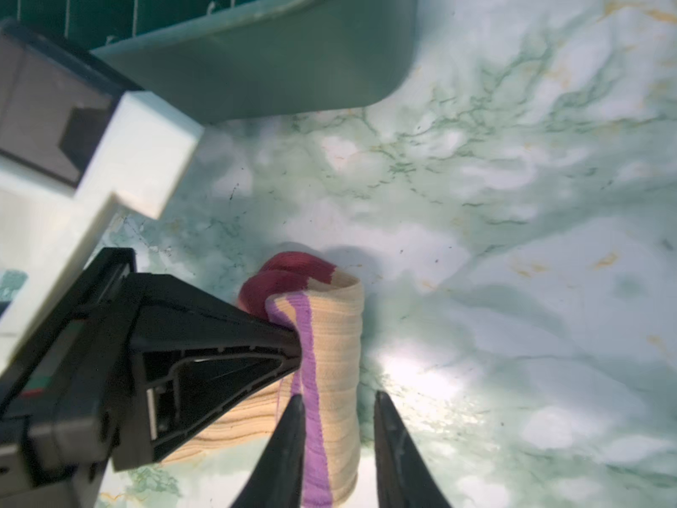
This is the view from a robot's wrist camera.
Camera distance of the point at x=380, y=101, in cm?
14.5 cm
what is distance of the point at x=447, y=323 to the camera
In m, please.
0.140 m
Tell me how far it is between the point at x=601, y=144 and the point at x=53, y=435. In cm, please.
20.9 cm
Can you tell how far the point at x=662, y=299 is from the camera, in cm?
10.9 cm
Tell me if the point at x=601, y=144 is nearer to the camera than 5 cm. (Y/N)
N
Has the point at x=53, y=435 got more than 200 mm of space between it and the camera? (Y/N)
N
